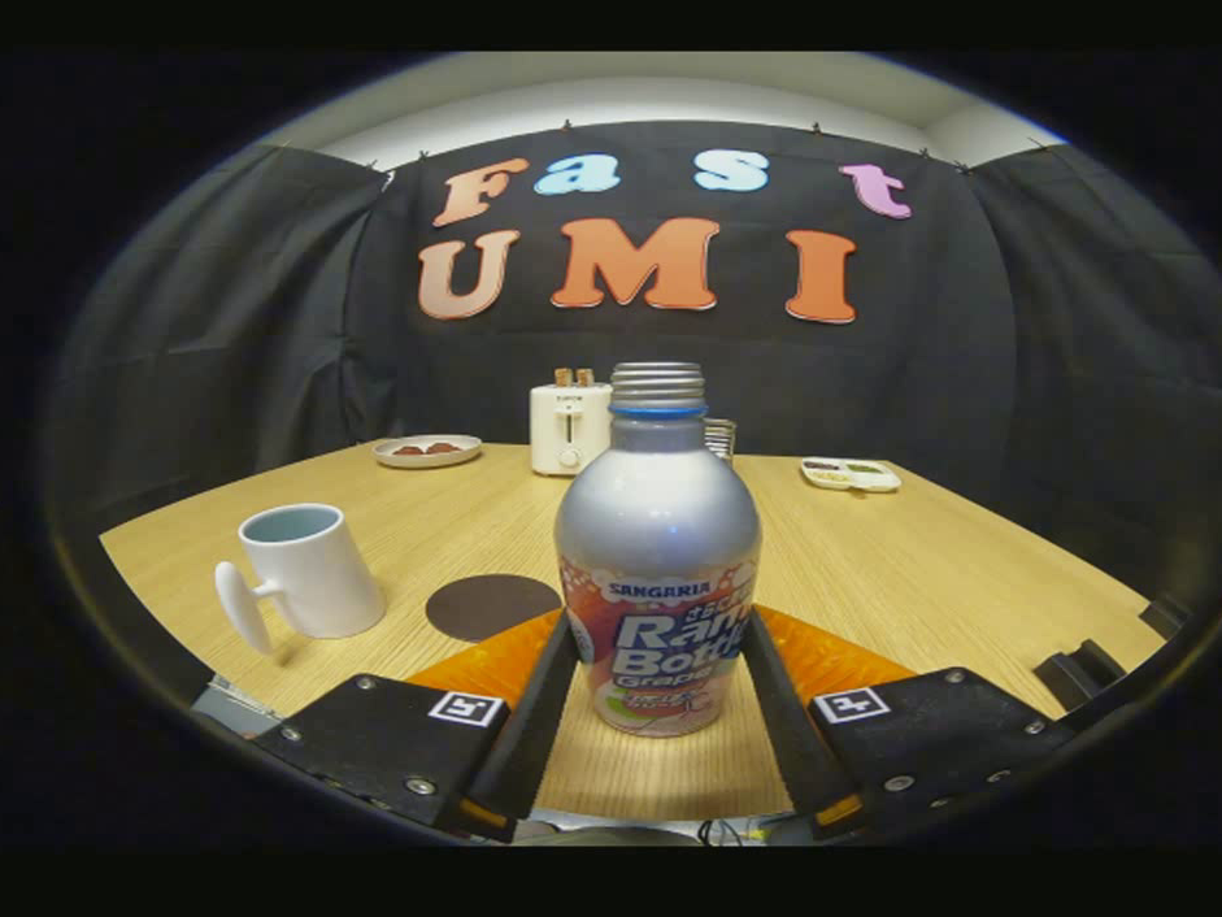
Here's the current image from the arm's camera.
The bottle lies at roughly 10.8 centimeters from the camera.
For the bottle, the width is 6.0 centimeters.
